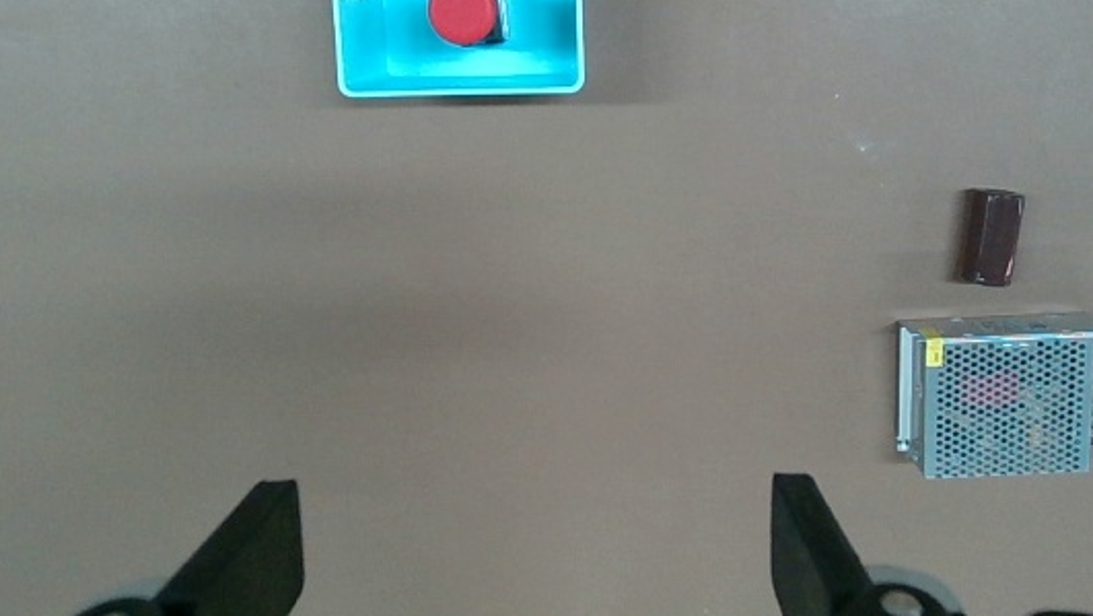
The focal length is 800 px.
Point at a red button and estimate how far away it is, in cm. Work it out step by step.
Pixel: (464, 1)
Opposite edges: (429, 11), (497, 11)
Apparent size = 497 − 429 = 68 px
True size ≈ 3.8 cm
Depth = focal length × true size / apparent size = 800 × 3.8 / 68 = 44.7 cm
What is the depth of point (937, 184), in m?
0.534
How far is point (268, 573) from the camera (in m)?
0.136
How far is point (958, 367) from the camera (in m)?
0.518
